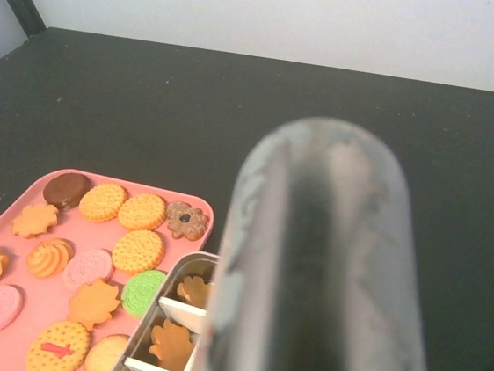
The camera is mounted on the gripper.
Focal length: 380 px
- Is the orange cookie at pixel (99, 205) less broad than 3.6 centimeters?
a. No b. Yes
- a
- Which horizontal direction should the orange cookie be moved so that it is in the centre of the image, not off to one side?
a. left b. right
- b
